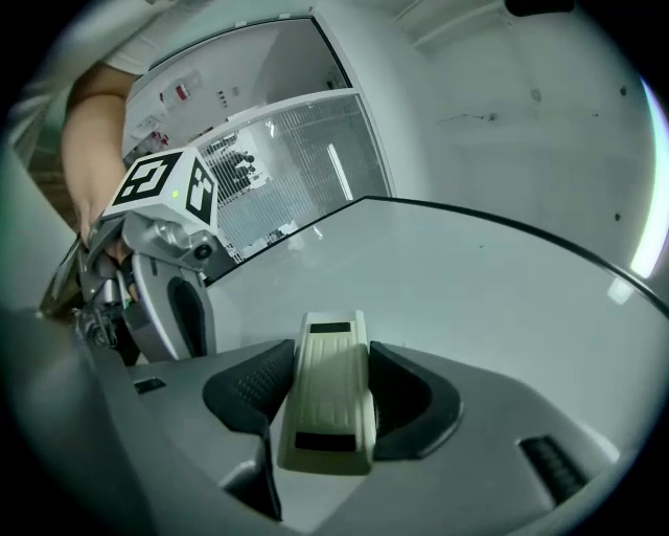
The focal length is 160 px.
At what distance from the camera does the eraser located at (330, 389) appear (cm)? No need to be exact. 8 cm
How far away does the spot at (343, 182) sit from the point where this was shot (cm)? No need to be exact. 112 cm
The spot at (390, 245): more than 10 cm from the lens or not? (Y/N) Y
Along the viewing direction, how far away is the spot at (245, 321) (cm)? No need to be exact. 21 cm
